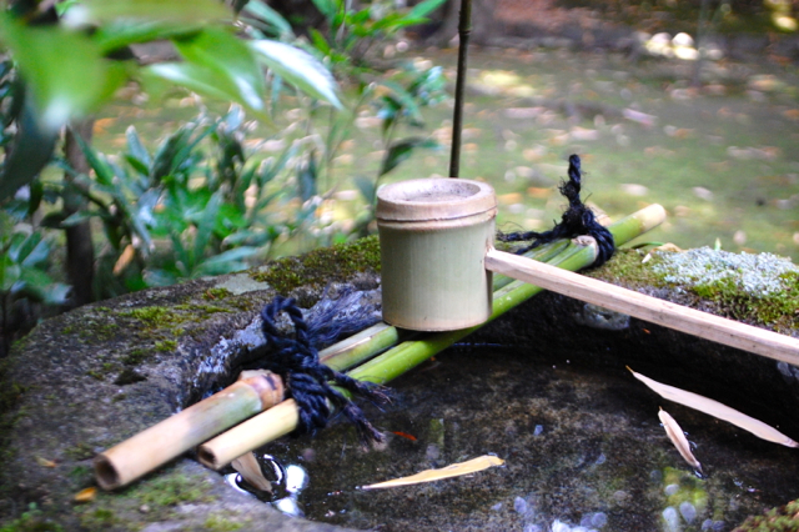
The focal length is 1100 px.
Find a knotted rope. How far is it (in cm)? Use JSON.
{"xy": [313, 375], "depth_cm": 76.2}
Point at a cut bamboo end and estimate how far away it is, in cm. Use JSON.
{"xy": [186, 428], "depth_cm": 67.5}
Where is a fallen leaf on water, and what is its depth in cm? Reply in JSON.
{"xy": [441, 472], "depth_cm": 80.2}
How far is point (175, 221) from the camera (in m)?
1.137
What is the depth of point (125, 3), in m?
0.431
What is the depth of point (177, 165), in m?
1.162
